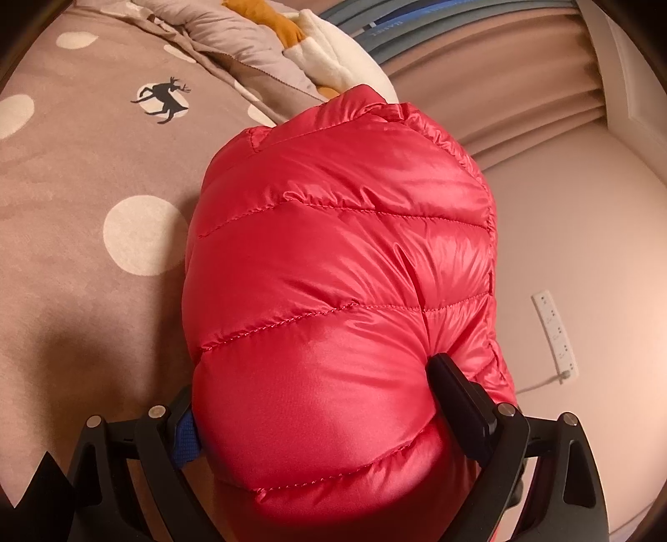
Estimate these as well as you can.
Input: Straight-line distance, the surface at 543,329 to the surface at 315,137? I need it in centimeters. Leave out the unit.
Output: 110.3
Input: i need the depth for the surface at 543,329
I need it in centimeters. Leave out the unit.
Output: 76.5
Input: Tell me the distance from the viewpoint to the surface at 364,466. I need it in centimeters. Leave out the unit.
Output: 6.3
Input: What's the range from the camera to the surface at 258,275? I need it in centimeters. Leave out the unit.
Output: 8.2
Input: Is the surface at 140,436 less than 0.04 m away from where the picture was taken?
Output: No
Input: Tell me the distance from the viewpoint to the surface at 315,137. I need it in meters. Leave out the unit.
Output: 0.103
